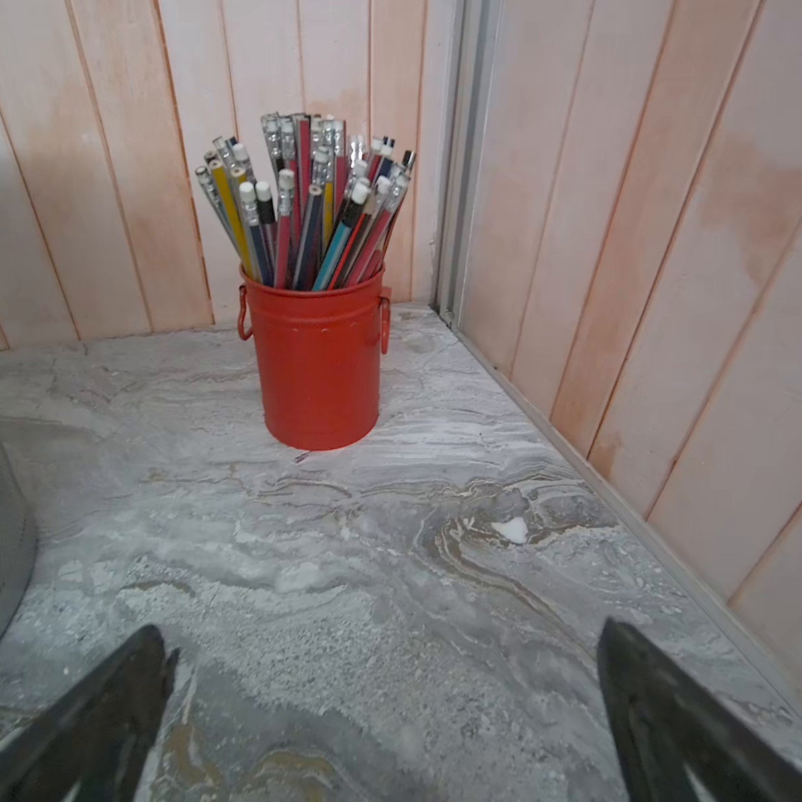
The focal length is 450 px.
What left-right shift would put the TCP in line with the red pencil cup? Report lengths in cm. No need to be exact. Digits only. Count right as positive.
-4

What is the forward (approach-axis) distance from the jaw tips to the red pencil cup? Report lengths in cm. No need to be exact. Digits only.
21

